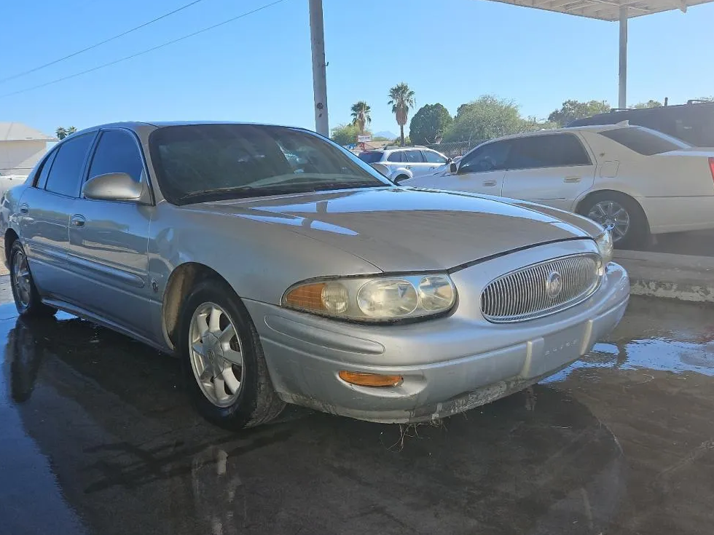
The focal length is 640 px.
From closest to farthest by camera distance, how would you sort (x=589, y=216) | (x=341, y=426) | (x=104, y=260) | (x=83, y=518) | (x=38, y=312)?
1. (x=83, y=518)
2. (x=341, y=426)
3. (x=104, y=260)
4. (x=38, y=312)
5. (x=589, y=216)

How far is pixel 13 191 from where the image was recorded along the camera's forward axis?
17.9ft

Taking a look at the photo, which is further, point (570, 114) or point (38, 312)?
point (570, 114)

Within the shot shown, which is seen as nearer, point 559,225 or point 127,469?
point 127,469

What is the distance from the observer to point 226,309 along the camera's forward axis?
9.41 ft

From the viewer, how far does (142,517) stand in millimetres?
2362

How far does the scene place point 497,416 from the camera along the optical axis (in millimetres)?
3211

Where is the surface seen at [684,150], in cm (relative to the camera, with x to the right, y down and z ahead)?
(342, -123, 692)

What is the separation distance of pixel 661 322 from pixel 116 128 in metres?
4.07

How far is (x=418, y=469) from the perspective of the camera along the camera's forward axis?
2715mm

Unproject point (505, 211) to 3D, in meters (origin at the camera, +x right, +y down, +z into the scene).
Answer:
(0.75, -0.29, 3.30)

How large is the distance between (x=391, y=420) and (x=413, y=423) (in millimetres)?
467

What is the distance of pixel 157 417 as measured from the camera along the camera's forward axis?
325 cm

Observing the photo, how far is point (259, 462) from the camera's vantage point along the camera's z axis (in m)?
2.78

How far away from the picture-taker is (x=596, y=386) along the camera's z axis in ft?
11.8

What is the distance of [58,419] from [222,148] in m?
1.78

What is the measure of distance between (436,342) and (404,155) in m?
18.2

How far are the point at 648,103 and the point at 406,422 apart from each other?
49.0 metres

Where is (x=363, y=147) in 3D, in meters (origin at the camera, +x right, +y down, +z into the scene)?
(0.34, -6.14, 32.65)

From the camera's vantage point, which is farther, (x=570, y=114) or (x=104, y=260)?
(x=570, y=114)

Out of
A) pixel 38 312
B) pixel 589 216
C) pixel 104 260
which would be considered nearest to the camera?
pixel 104 260

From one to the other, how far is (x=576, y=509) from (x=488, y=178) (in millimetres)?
6011

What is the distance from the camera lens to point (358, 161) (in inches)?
175
